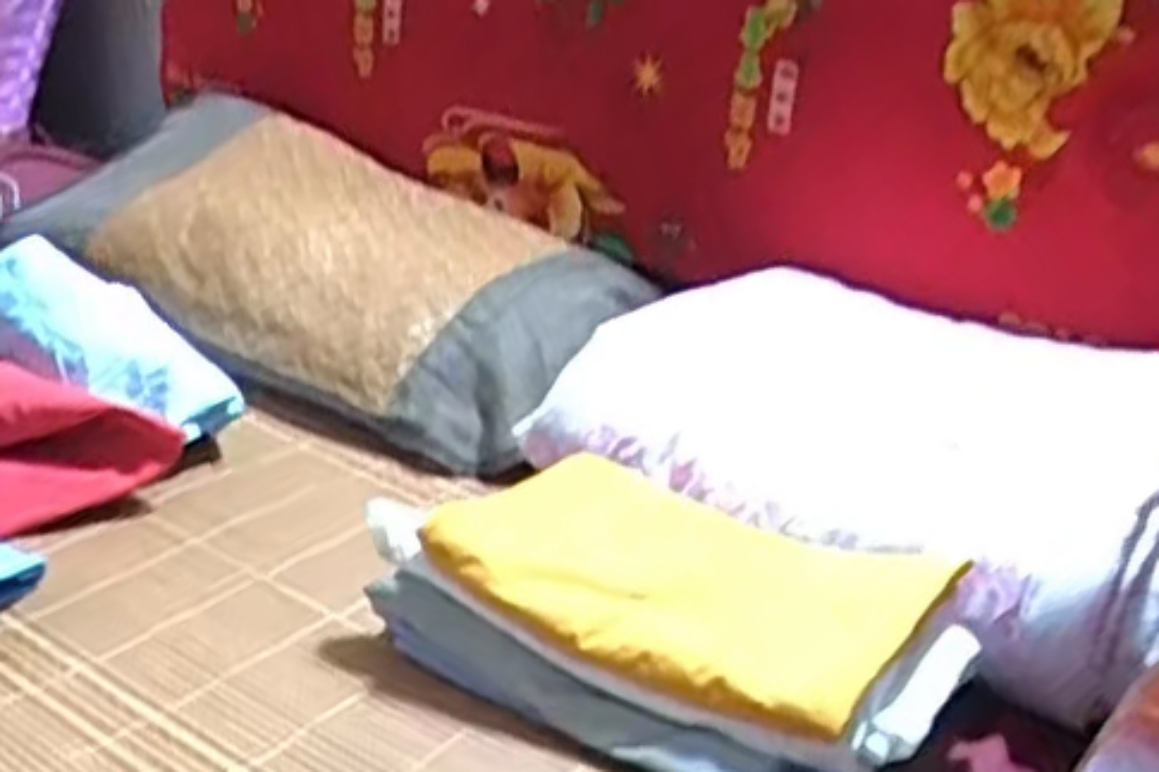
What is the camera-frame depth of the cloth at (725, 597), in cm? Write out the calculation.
Opposite edges: (430, 512), (898, 653)
True span across the line of sight: about 28.3 cm
Apparent span = sqrt((898 - 430)^2 + (653 - 512)^2) = 489 px
Focal length: about 1400 px
Depth = focal length * true span / apparent span = 1400 * 28.3 / 489 = 81.0 cm
